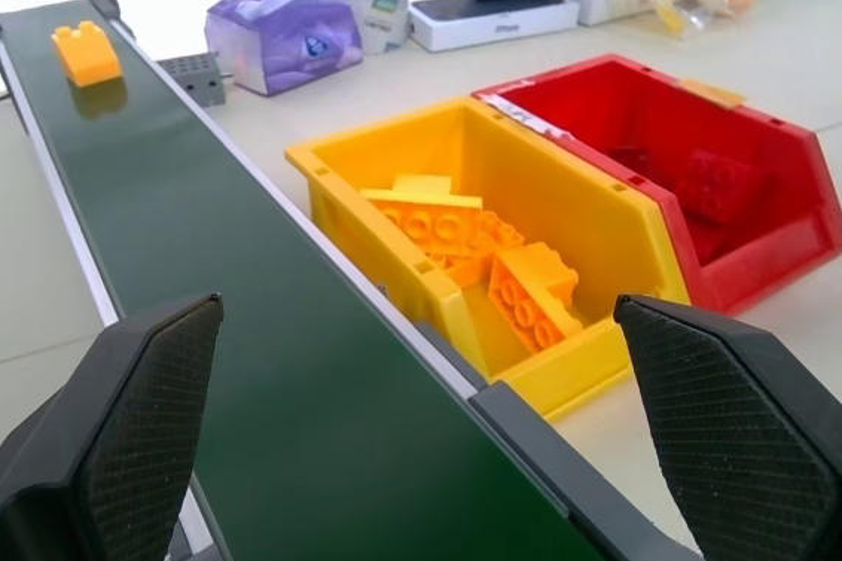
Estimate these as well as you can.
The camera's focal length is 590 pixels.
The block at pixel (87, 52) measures 35 mm across.
